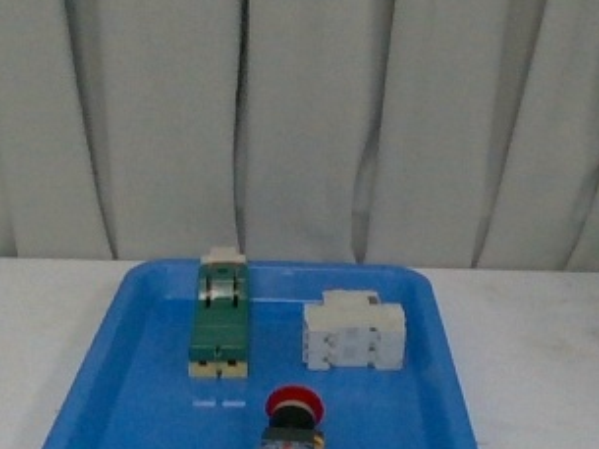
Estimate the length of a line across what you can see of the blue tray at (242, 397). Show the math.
Physical size ≈ 26.4 cm
Endpoints: (70, 391), (465, 406)
Apparent size = √((465 - 70)² + (406 - 391)²) = 395 px
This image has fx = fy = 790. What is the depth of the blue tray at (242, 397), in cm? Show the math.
Depth = focal length × physical size / apparent size = 790 × 26.4 / 395 = 52.8 cm
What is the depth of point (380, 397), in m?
0.58
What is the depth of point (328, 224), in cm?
72.6
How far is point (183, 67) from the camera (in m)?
0.65
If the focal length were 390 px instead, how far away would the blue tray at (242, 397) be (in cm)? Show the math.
Depth = focal length × physical size / apparent size = 390 × 26.4 / 395 = 26.1 cm
